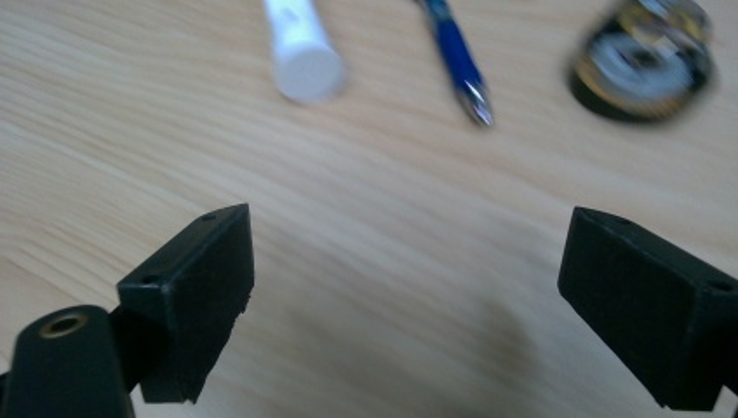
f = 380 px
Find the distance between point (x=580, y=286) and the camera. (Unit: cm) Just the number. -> 8.6
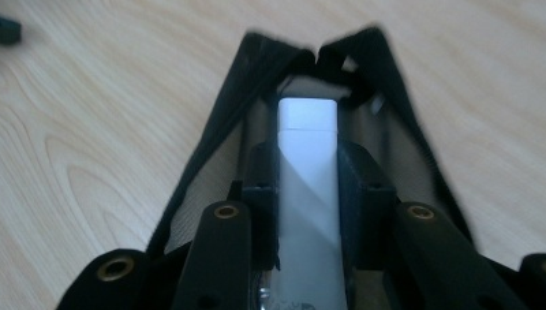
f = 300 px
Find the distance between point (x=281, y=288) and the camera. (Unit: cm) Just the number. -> 9.1
